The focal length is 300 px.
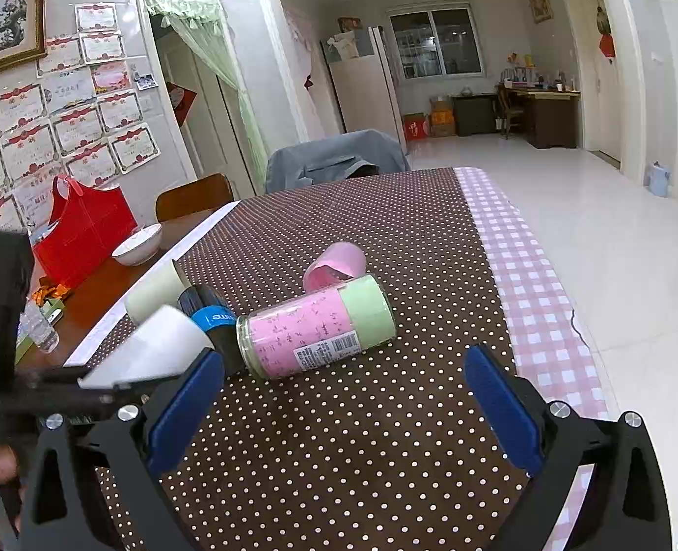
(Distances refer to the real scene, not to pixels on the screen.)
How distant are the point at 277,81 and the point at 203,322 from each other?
234.7 centimetres

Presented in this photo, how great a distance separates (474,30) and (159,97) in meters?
4.511

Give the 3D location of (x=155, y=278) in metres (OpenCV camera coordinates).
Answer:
(-0.263, 0.007, 0.380)

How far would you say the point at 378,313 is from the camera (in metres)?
0.247

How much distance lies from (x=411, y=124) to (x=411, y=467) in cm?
472.1

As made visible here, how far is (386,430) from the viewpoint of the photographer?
208 millimetres

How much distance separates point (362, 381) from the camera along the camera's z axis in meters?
0.255

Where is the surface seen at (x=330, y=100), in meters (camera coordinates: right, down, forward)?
(-0.103, -2.007, 3.091)

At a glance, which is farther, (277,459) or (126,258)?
(126,258)

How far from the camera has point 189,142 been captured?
7.000 feet

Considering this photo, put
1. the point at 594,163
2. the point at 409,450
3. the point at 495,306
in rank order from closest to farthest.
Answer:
the point at 409,450
the point at 495,306
the point at 594,163

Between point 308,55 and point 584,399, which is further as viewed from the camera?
point 308,55

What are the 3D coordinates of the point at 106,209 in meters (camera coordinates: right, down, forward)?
(-0.839, -0.227, 0.836)

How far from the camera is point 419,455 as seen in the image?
18.3 cm

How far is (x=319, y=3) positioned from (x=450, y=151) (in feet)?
9.353

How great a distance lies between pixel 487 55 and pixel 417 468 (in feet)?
17.066

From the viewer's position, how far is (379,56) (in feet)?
9.510

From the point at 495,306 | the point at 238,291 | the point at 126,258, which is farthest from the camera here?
the point at 126,258

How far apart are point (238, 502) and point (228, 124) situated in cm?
254.6

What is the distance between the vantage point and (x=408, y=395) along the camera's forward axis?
23.0 cm

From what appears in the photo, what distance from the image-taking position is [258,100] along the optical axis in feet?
6.822

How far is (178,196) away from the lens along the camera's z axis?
107.8 centimetres

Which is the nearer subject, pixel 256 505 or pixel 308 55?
pixel 256 505
